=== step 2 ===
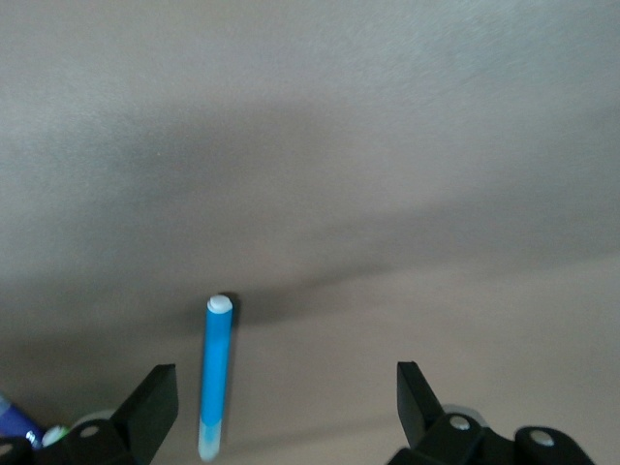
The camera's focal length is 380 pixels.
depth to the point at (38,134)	204 millimeters
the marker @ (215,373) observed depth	242 millimeters
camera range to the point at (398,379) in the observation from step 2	145 millimeters
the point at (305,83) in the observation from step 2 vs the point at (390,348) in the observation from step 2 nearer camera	the point at (305,83) in the observation from step 2
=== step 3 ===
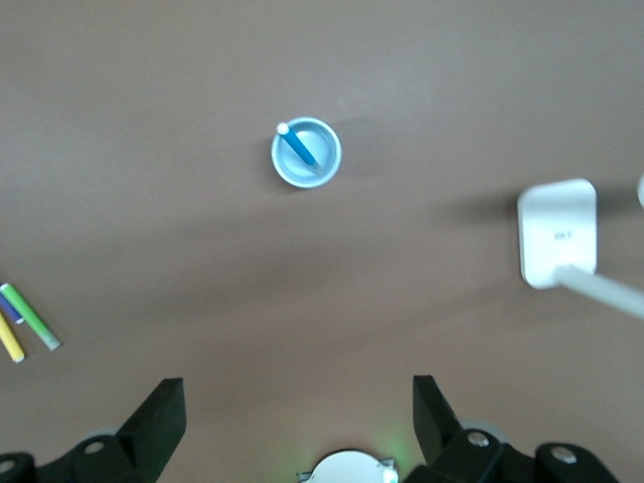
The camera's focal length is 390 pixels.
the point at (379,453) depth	731 millimeters
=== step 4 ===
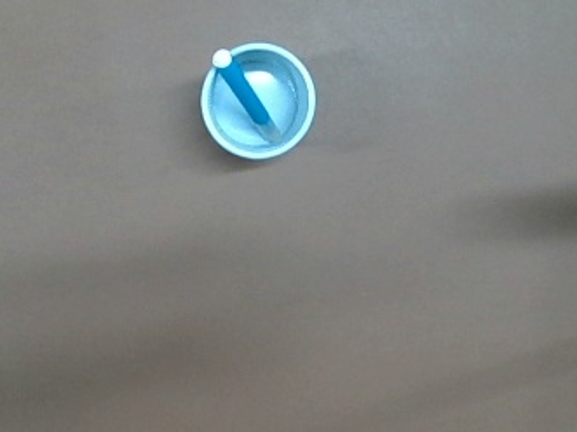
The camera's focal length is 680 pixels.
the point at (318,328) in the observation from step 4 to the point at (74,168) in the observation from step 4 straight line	281 millimeters
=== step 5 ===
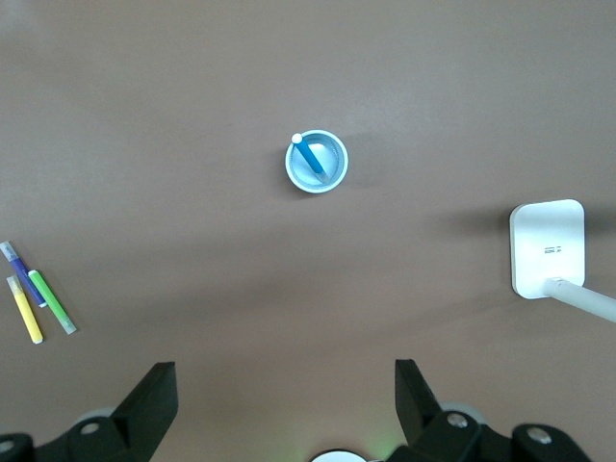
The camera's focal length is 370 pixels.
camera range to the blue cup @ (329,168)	609 millimeters
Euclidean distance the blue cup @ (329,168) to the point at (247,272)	233 millimeters
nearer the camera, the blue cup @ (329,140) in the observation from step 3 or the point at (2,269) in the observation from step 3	the blue cup @ (329,140) in the observation from step 3
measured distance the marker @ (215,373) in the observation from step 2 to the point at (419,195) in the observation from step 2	170 millimeters
